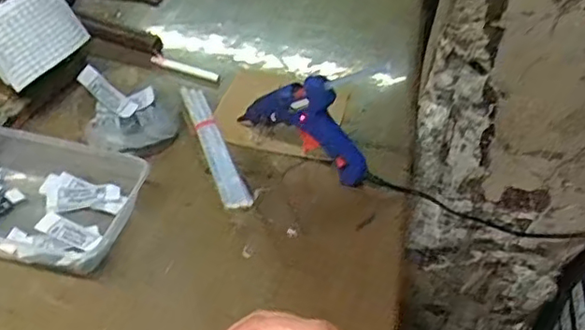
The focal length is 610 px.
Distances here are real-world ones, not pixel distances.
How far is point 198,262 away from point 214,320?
62mm

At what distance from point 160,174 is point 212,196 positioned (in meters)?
0.058

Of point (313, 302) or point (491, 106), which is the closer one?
point (313, 302)

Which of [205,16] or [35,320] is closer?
[35,320]

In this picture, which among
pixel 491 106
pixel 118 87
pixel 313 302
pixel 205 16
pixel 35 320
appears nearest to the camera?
pixel 35 320

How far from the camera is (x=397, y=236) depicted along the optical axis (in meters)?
0.553

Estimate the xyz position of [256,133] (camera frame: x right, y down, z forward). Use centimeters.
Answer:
(-3.6, -3.2, 61.9)

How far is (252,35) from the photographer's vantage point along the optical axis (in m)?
0.893

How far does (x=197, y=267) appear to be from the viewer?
1.649 ft

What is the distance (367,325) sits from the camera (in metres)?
0.507

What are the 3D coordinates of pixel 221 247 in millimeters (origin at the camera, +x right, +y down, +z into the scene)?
(-60, 70, 520)

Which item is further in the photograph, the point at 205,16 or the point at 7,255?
the point at 205,16

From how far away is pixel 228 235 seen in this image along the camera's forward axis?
0.529m

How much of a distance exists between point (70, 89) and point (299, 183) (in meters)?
0.245

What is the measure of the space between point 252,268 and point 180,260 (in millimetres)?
60

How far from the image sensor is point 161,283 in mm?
486

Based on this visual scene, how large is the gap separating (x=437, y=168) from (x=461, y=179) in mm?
56

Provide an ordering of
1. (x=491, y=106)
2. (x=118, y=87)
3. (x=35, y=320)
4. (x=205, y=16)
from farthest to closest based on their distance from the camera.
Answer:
1. (x=205, y=16)
2. (x=118, y=87)
3. (x=491, y=106)
4. (x=35, y=320)

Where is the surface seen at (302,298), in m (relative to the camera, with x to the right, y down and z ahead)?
(0.008, 0.109, 0.500)

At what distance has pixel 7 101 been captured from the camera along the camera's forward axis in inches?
24.04

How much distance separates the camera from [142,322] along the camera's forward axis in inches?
17.78

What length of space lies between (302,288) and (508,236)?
0.891 ft

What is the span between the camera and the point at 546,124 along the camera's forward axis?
56.9 centimetres
